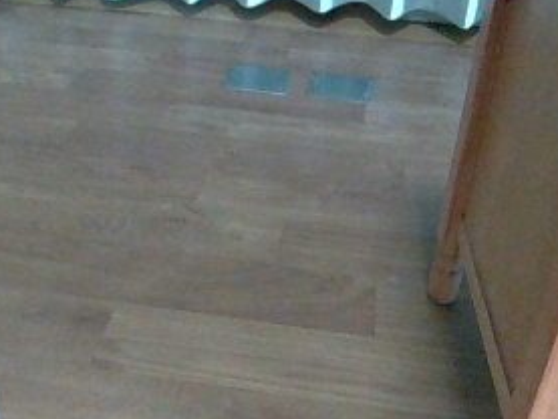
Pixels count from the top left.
1. depth from camera for the surface at (377, 285)
That's 104.3 centimeters.
2. From this vantage point, how far off is the surface at (486, 162)?
Maybe 84.8 centimeters.
3. depth check: the surface at (417, 135) beyond the surface at (125, 244)?
yes
